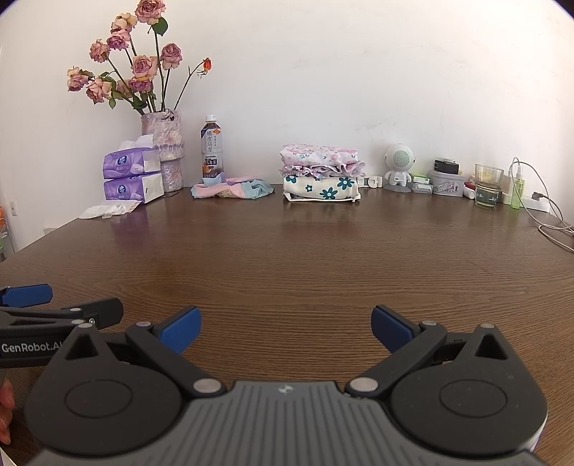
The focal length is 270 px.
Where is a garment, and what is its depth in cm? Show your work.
Position in the image: (297, 188)
Endpoints: (283, 188), (358, 188)
Size in the image = 358 - 283 = 75 px
True size ≈ 15.8 cm
Distance = focal length * true size / size in the image = 270 * 15.8 / 75 = 56.9 cm
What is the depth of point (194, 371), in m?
0.06
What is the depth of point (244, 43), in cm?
63.0
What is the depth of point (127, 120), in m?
0.74
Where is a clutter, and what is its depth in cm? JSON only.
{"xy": [146, 188], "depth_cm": 59.1}
